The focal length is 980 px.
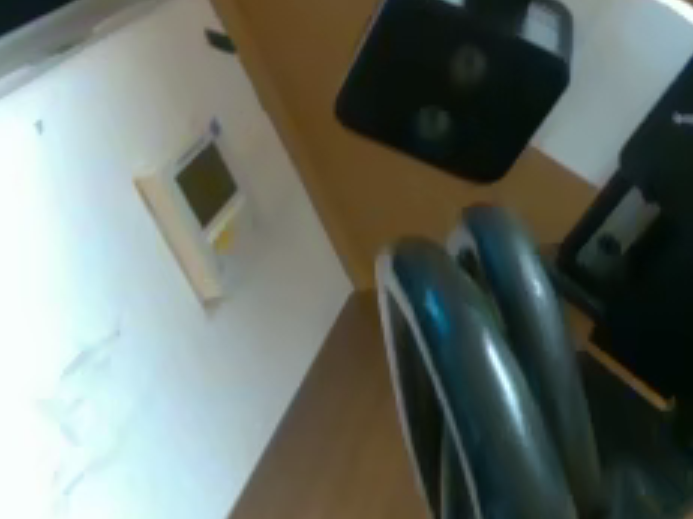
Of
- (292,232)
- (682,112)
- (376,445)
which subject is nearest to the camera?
(682,112)

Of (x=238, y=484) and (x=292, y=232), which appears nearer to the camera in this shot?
(x=238, y=484)

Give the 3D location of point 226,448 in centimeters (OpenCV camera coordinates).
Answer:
(-9.2, 15.4, 86.7)

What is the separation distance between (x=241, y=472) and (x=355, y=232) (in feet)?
1.05

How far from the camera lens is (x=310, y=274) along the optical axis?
1.05m

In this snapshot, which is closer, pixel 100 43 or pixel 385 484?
pixel 385 484

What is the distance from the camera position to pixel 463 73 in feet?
0.67

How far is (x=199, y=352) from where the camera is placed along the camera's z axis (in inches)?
34.02

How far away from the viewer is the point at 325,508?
31.41 inches

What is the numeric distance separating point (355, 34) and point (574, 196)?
0.27 meters

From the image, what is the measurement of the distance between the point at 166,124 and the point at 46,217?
0.17 m

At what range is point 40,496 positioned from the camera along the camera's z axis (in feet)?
2.27

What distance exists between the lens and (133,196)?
2.744 ft

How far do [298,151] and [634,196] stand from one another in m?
0.87

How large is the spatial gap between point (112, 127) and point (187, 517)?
1.011ft

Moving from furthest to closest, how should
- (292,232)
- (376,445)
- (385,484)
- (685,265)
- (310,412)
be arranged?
(292,232) → (310,412) → (376,445) → (385,484) → (685,265)

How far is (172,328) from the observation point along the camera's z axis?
0.84m

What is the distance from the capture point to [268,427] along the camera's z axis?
92.4cm

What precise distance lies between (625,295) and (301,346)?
783mm

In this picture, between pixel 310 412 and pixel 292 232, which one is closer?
pixel 310 412

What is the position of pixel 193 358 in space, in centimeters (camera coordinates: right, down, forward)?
(-11.7, 7.8, 85.4)

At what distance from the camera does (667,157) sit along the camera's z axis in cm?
19.3

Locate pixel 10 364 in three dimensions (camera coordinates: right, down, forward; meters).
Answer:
(-0.205, 0.064, 0.695)
